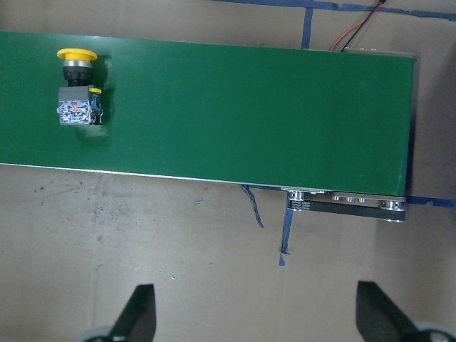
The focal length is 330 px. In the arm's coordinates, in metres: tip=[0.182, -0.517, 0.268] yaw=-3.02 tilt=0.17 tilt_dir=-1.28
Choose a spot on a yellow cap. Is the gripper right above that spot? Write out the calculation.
Yellow cap: at (83, 55)
Going straight down, the gripper lands at: (246, 227)
Offset right in the image ≈ -0.172 m
Offset up in the image ≈ 0.197 m
Image right, in the arm's axes = (cos(yaw), sin(yaw)) = (cos(-3.02), sin(-3.02)) = (-0.993, -0.121)
Image up, in the arm's axes = (-sin(yaw), cos(yaw)) = (0.121, -0.993)
Move = offset right × image right + offset up × image up = -0.172 × (-0.993, -0.121) + 0.197 × (0.121, -0.993) = (0.195, -0.175) m
Goal = tip + move = (0.182, -0.517) + (0.195, -0.175) = (0.377, -0.692) m
Length of the move = √(0.195² + (-0.175)²) = 0.262 m
Lined up (within 0.02 m)? 0.262 ≥ 0.02, so no
